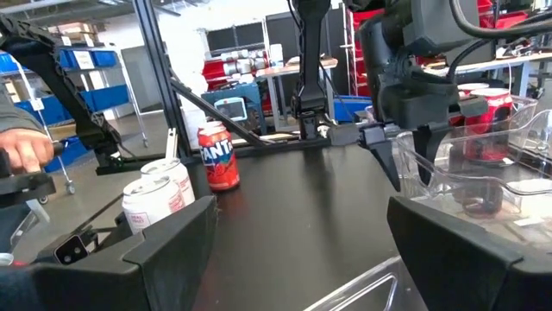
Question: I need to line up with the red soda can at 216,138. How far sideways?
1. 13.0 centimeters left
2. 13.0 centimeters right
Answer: 1

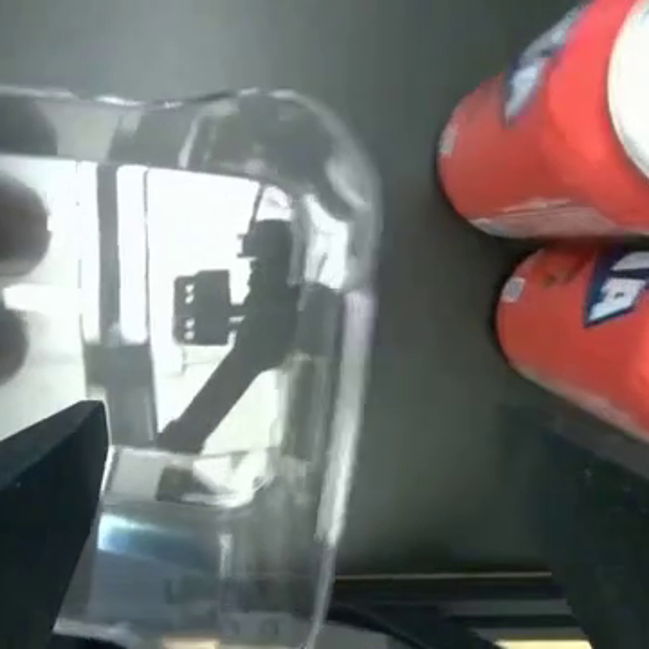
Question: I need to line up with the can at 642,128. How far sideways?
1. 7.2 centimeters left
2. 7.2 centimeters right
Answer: 2

